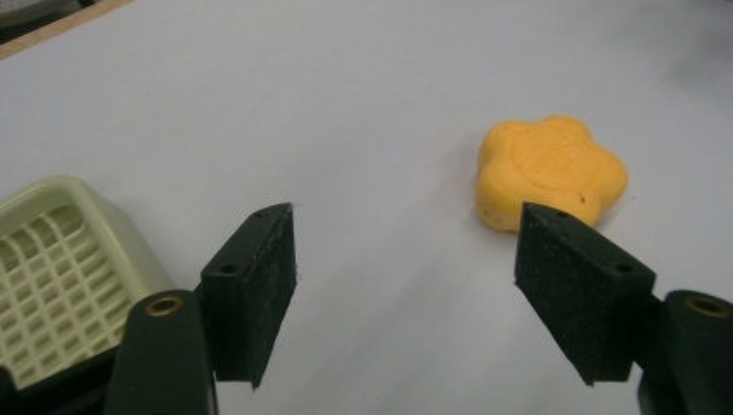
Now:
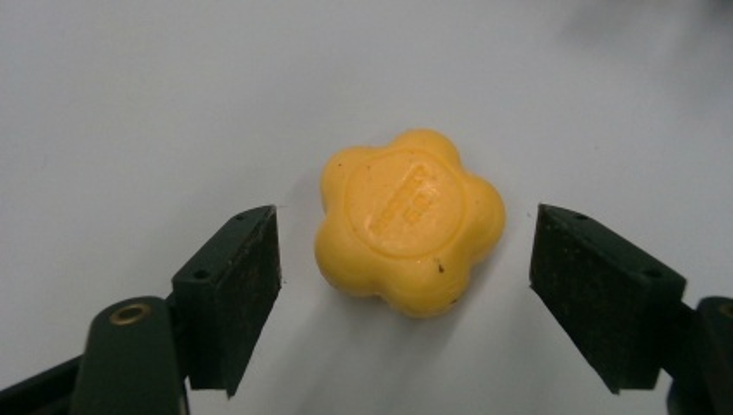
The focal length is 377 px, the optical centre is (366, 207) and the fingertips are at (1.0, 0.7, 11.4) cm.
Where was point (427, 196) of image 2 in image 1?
[571, 155]
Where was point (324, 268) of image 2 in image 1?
[487, 195]
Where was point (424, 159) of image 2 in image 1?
[568, 132]
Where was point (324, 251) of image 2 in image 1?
[493, 180]
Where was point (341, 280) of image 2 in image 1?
[501, 204]
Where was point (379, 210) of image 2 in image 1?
[536, 158]
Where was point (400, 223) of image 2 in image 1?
[552, 168]
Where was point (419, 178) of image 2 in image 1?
[564, 143]
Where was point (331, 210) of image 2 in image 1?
[498, 155]
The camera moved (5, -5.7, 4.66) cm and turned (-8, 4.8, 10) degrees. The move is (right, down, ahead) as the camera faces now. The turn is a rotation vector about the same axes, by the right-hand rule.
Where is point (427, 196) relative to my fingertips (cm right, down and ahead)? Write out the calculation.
Same point in image 1: (571, 155)
Lens distortion: small
With the camera's turn undone = (571, 155) rotated by (8, -4.8, -10) degrees = (522, 71)
Disparity in y = 71 - 196 = -125 px
Pixels from centre = 71 - 207 = -136 px
Depth = (focal length * move down - pixels from centre * move ahead) / disparity = (377 * (-5.7) - (-136) * 4.66) / (-125) = (-2148.9 - (-633.76)) / (-125) = -1515.14 / (-125) = 12.1 cm
Right of the camera = (x - centre x) * depth / focal length = (427 - 366) * 12.1 / 377 = 2.0 cm
Down from the camera = (y - centre y) * depth / focal length = (196 - 207) * 12.1 / 377 = -0.4 cm
From the fingertips = (right, down, depth) - fingertips = (2.0, -0.4, 12.1) - (1.0, 0.7, 11.4) = (1.0, -1.1, 0.7) cm
Between the fingers? maybe
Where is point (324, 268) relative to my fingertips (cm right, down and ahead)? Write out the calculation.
Same point in image 1: (487, 195)
Lens distortion: small
With the camera's turn undone = (487, 195) rotated by (8, -4.8, -10) degrees = (446, 125)
Disparity in y = 125 - 268 = -143 px
Pixels from centre = 125 - 207 = -82 px
Depth = (focal length * move down - pixels from centre * move ahead) / disparity = (377 * (-5.7) - (-82) * 4.66) / (-143) = (-2148.9 - (-382.12)) / (-143) = -1766.78 / (-143) = 12.4 cm
Right of the camera = (x - centre x) * depth / focal length = (324 - 366) * 12.4 / 377 = -1.4 cm
Down from the camera = (y - centre y) * depth / focal length = (268 - 207) * 12.4 / 377 = 2.0 cm
From the fingertips = (right, down, depth) - fingertips = (-1.4, 2.0, 12.4) - (1.0, 0.7, 11.4) = (-2.4, 1.3, 1.0) cm
Between the fingers? maybe
